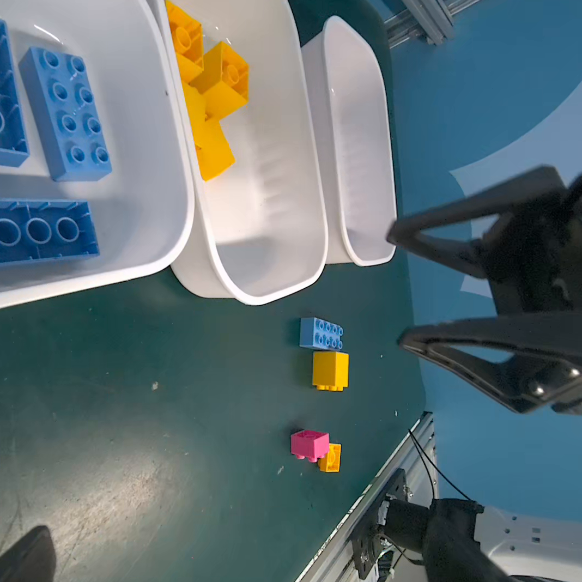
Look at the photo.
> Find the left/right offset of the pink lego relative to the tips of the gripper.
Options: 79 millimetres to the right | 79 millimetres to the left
79 millimetres to the right
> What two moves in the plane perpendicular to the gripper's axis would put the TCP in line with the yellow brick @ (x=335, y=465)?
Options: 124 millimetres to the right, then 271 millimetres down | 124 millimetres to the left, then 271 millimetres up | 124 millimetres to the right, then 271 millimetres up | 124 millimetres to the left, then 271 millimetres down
124 millimetres to the right, then 271 millimetres down
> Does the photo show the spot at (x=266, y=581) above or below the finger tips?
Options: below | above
below
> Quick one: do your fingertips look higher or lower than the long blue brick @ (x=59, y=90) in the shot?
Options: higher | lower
lower
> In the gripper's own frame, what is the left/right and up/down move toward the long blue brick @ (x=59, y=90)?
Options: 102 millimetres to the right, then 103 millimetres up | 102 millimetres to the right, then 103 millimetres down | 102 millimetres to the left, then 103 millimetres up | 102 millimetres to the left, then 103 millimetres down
102 millimetres to the left, then 103 millimetres up
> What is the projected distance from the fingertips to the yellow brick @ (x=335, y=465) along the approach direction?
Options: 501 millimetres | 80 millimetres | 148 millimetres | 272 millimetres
272 millimetres
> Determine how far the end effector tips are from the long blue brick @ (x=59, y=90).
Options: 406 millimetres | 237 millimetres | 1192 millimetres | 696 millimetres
237 millimetres
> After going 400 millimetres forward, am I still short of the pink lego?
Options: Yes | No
No
